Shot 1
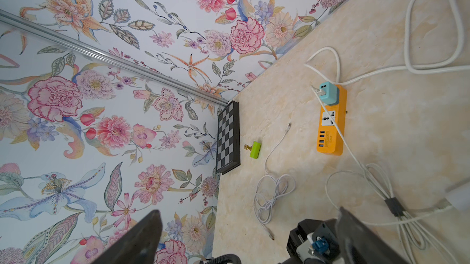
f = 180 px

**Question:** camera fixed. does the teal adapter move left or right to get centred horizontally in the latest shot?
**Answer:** Left.

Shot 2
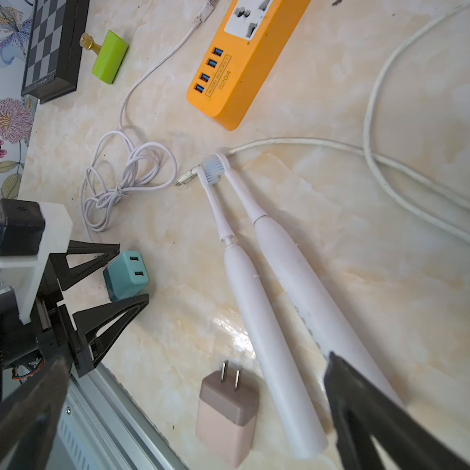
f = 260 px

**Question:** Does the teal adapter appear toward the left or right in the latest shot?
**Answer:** Left.

